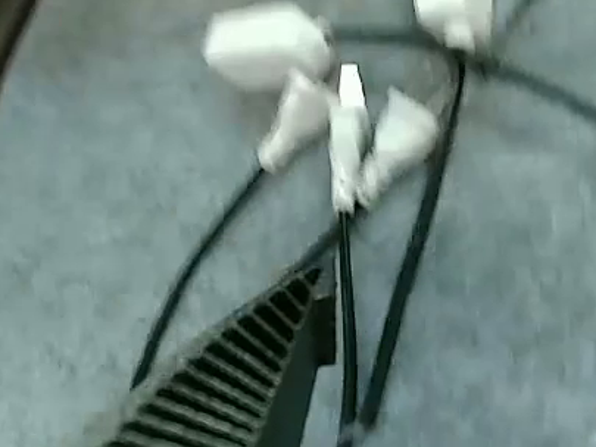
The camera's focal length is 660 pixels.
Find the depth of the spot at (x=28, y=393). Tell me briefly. Roughly 31.5 centimeters from the viewpoint.
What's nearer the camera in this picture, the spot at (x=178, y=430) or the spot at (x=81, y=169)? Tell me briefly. The closer one is the spot at (x=178, y=430).
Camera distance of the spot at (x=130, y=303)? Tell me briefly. Somewhere near 29.4 centimeters.
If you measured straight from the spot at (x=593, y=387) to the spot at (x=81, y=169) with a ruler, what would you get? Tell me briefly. ~26.8 centimeters
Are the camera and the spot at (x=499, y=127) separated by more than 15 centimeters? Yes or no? yes
